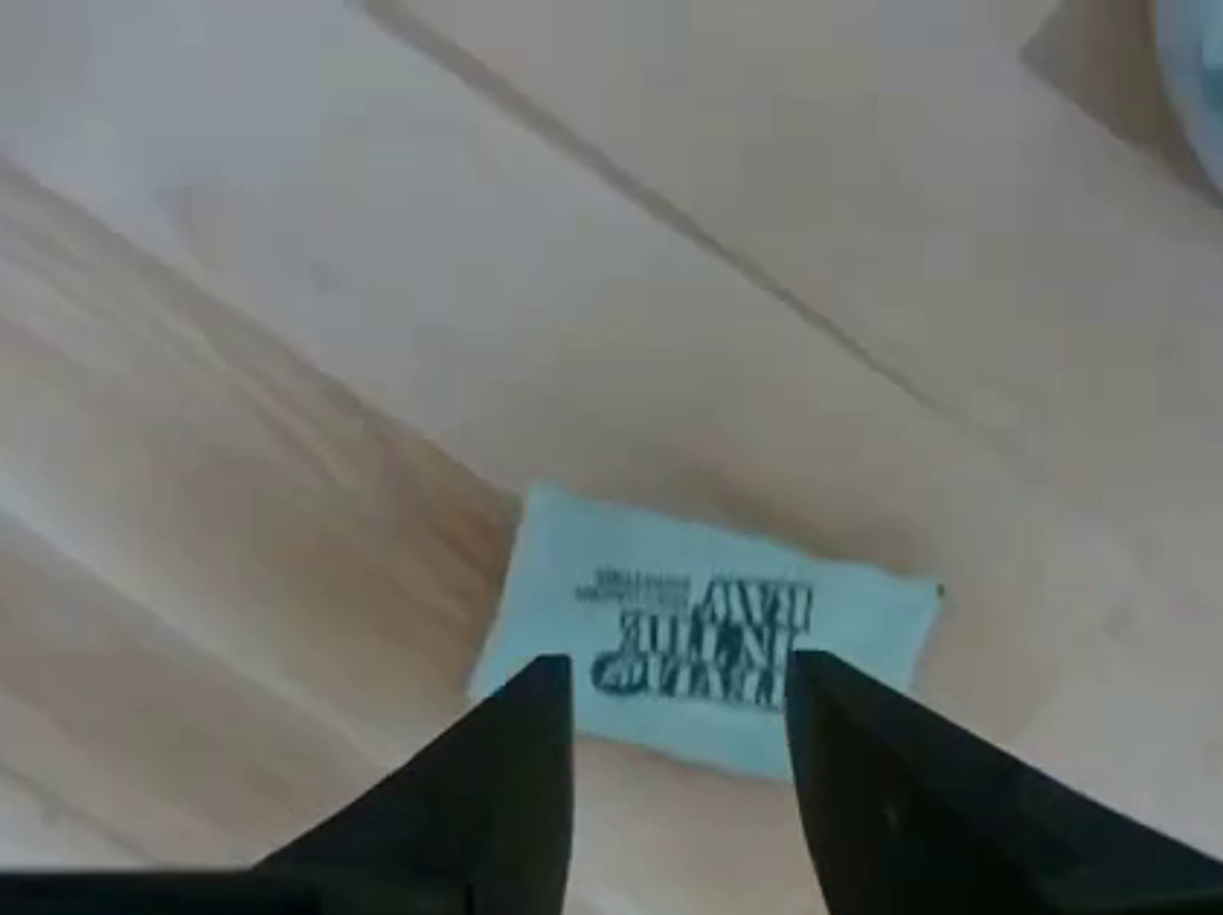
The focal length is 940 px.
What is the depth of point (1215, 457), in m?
0.13
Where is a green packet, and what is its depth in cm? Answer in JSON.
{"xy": [678, 605], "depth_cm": 13.2}
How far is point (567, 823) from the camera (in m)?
0.09
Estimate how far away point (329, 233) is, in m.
0.13
